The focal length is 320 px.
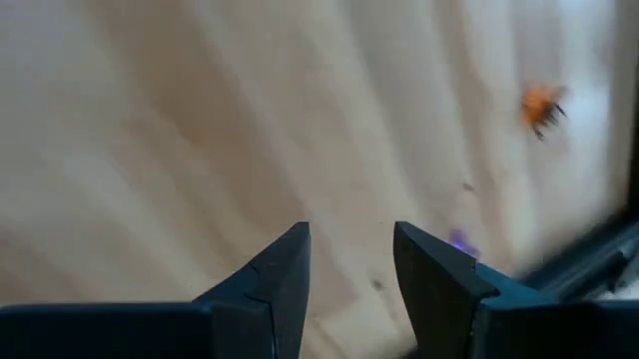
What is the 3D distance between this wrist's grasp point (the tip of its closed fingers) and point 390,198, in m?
0.094

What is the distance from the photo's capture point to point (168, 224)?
0.158m

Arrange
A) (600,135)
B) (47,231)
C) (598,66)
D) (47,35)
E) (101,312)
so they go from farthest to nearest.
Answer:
(600,135) → (598,66) → (47,231) → (47,35) → (101,312)

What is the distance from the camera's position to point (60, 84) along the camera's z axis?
122 millimetres

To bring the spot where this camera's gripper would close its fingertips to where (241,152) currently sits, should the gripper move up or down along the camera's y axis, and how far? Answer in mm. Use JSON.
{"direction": "up", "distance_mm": 32}

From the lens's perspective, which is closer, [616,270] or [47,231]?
[47,231]

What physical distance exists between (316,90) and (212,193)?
72 millimetres

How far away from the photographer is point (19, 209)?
13.4cm

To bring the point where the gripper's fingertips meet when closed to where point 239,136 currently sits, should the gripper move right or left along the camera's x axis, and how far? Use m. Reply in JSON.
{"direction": "left", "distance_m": 0.051}

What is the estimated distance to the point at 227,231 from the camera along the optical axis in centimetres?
17.1

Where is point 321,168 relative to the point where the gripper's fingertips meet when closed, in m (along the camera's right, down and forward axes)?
(-0.013, -0.025, 0.065)

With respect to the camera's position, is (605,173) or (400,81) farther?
(605,173)

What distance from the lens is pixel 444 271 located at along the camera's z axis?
0.069 meters

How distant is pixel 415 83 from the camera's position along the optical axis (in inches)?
6.79

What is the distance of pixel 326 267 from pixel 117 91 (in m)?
0.145

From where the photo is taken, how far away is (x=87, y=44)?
0.393 feet

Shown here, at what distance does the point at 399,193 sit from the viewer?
199mm

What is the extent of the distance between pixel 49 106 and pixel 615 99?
1.092ft

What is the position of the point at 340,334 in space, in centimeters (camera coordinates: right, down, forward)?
(1.1, 11.2, 23.4)

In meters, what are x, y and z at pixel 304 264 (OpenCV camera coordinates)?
(-0.006, 0.023, 0.087)

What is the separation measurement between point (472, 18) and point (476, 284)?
0.155 m

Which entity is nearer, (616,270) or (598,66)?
(598,66)

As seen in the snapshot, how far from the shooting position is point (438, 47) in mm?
168

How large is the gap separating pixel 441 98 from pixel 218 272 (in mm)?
158

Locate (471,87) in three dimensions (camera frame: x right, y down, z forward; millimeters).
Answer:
(83, -53, 185)

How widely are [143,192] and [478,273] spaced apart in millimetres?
142

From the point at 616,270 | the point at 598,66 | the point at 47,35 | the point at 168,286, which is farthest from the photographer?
the point at 616,270
